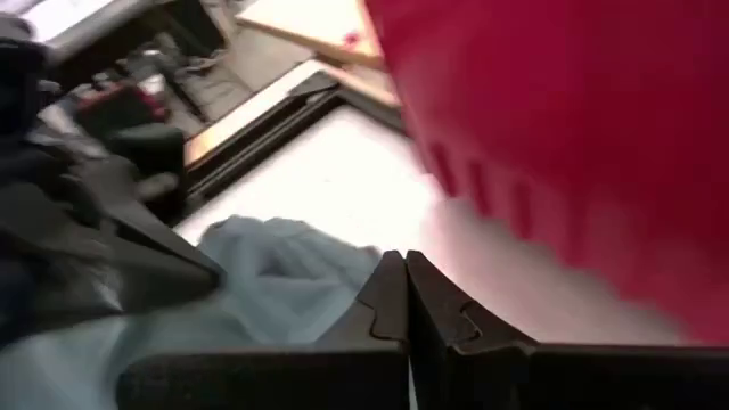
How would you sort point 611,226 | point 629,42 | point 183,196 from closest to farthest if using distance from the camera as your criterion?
point 629,42
point 611,226
point 183,196

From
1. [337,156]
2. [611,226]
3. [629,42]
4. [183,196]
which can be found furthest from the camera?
[337,156]

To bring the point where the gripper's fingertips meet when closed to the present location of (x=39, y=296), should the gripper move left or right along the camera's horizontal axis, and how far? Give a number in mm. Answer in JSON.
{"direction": "left", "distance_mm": 138}

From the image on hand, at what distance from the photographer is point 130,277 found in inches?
5.64

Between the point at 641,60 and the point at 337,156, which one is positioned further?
the point at 337,156

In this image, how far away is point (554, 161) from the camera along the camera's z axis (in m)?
0.17

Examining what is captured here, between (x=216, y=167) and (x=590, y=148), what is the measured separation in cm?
42.5

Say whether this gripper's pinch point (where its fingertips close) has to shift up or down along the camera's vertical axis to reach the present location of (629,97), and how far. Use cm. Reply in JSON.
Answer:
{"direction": "up", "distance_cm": 5.6}

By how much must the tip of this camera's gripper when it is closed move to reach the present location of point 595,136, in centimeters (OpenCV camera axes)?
(8.1, -4.6, 3.6)

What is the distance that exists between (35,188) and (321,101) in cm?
35.6

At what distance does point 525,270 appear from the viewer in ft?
0.80

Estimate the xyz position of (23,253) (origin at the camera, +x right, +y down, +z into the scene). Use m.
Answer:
(-0.125, 0.017, 0.133)

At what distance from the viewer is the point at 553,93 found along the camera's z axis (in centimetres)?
14.8

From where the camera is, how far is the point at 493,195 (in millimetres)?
238

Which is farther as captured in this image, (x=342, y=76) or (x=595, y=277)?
(x=342, y=76)

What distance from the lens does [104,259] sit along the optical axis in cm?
14.0

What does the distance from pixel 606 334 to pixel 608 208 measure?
0.274 feet

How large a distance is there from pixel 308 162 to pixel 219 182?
117mm

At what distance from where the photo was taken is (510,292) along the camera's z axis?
23.8 centimetres

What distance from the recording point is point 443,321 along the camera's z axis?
0.215ft

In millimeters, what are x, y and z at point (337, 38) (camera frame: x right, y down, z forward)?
(-42, -249, 542)

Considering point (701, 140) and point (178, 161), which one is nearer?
point (701, 140)

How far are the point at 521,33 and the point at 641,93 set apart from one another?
0.157ft

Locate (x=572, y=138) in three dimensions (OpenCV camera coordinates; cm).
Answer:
(8.8, -2.9, 15.5)

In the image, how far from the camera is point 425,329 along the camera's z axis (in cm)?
7.5

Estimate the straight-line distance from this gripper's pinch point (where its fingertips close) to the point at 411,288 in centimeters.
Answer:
2.8

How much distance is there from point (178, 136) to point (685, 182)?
25.0cm
